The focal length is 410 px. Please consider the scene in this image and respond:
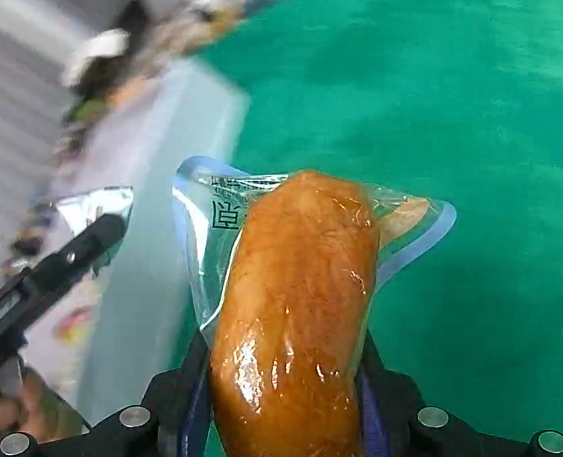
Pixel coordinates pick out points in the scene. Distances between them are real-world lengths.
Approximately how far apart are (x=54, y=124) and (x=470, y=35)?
9.032ft

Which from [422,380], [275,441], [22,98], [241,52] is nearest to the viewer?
[275,441]

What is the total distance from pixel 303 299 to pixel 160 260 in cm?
36.2

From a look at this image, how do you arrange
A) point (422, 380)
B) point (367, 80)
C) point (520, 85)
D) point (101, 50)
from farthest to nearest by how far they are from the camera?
point (101, 50)
point (367, 80)
point (520, 85)
point (422, 380)

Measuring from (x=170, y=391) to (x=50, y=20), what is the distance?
2.127 meters

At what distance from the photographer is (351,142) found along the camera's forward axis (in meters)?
0.350

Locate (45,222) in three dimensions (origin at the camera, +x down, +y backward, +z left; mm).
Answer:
(-20, -1112, 721)

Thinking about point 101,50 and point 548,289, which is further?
point 101,50

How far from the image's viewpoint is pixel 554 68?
9.07 inches

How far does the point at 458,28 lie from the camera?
310 millimetres

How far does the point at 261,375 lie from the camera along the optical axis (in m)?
0.090

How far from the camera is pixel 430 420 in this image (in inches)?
2.86

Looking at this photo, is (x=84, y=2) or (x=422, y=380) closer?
(x=422, y=380)

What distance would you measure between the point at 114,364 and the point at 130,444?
34.8 centimetres

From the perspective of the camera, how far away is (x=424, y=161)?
28.6 cm

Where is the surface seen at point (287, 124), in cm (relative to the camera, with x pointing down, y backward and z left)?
(-11.2, -43.3, -0.6)

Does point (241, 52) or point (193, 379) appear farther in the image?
point (241, 52)

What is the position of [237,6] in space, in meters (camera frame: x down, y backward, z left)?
(-0.586, -0.969, 0.116)

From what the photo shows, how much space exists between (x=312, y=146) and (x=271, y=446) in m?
0.328

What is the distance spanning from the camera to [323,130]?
1.261ft

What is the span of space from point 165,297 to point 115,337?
0.073 metres

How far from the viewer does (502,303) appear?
20.7 centimetres

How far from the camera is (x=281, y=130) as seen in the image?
0.434 m
